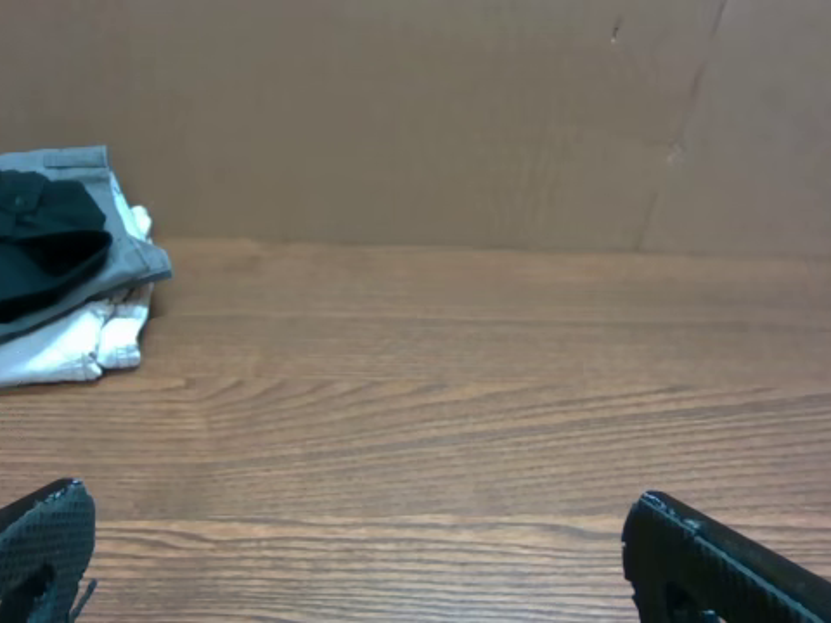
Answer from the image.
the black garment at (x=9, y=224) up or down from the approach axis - down
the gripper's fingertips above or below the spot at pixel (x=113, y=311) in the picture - below
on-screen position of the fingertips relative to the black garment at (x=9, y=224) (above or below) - below
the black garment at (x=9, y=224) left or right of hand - left
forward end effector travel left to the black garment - 29.1 cm
